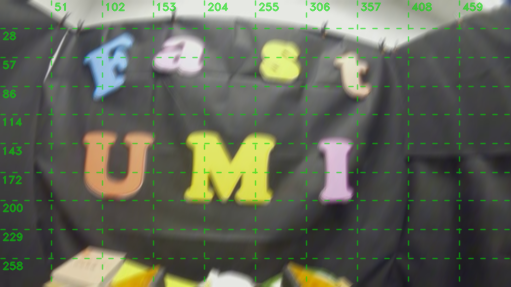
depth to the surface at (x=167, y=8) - 105.8 cm
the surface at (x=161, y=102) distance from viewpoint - 94.8 cm
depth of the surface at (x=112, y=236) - 78.7 cm
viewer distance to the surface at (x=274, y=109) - 101.4 cm
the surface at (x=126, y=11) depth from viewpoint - 102.9 cm
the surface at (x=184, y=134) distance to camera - 93.5 cm
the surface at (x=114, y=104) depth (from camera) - 91.2 cm
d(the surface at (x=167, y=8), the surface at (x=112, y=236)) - 137.9 cm
